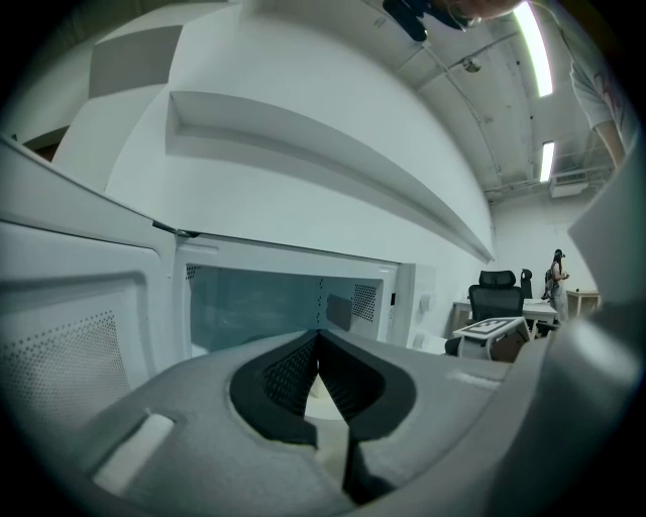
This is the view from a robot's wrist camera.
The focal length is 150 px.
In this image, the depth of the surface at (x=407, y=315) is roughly 24 centimeters.
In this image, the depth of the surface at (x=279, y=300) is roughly 43 centimeters.
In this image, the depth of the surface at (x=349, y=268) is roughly 22 centimeters.
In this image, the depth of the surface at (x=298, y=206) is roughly 55 centimeters.
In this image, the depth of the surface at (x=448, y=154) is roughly 110 centimeters.
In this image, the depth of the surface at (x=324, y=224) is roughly 60 centimeters.
